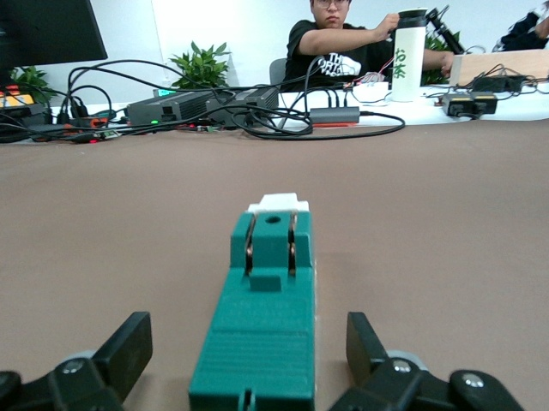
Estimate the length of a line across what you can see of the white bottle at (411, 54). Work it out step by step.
Physical size ≈ 7.2 cm
Edges: (394, 54), (423, 55)
Apparent size = √((423 - 394)² + (55 - 54)²) = 29 px
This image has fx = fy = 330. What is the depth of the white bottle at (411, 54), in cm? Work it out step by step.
Depth = focal length · physical size / apparent size = 330 · 7.2 / 29 = 81.9 cm
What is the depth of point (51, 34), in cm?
72.8
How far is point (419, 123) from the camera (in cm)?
63.3
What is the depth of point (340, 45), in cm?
143.5
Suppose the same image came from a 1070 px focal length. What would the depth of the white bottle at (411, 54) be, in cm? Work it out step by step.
Depth = focal length · physical size / apparent size = 1070 · 7.2 / 29 = 265.7 cm
